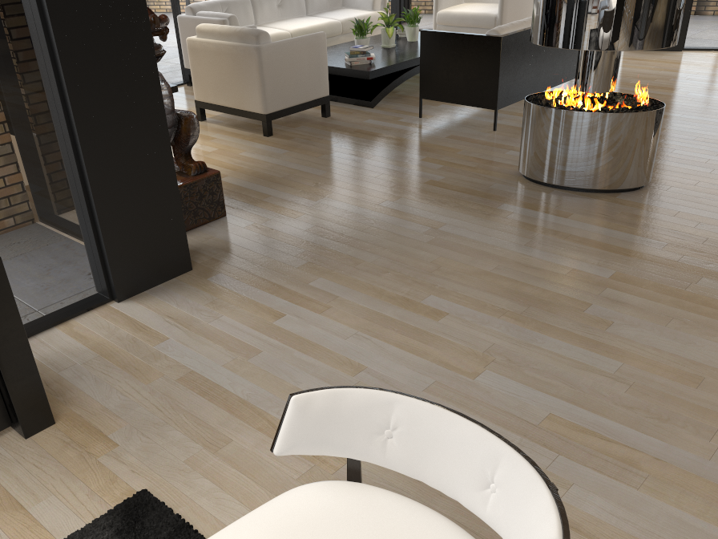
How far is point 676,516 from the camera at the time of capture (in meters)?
2.25

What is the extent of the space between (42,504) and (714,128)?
5.79 m

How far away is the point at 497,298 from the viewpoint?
3586mm

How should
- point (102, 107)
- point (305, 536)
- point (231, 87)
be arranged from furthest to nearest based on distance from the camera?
point (231, 87) > point (102, 107) > point (305, 536)

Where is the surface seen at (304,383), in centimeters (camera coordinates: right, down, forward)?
(-23, 49, 297)

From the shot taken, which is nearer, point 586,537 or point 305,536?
point 305,536

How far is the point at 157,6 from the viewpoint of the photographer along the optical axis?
7960 mm

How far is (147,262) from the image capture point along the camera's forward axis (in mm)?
3750

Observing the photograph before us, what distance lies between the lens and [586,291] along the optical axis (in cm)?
362

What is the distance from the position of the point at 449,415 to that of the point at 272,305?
2.03 meters

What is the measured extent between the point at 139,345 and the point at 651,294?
2.52 m

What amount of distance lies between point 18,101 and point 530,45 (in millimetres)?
4444

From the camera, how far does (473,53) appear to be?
610 centimetres

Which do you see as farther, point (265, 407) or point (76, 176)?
point (76, 176)

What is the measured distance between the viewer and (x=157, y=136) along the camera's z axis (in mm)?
3613

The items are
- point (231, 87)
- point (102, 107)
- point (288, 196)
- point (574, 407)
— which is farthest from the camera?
point (231, 87)

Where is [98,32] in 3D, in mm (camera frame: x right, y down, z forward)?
(-1163, -1052, 3251)

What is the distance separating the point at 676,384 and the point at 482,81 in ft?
12.6

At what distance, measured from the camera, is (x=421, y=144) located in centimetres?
595

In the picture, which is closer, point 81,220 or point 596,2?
point 81,220

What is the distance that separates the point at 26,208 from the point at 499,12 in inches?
267

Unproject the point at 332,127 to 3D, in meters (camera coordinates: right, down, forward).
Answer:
(-0.24, -1.26, 6.52)

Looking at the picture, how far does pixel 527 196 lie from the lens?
4.83 metres
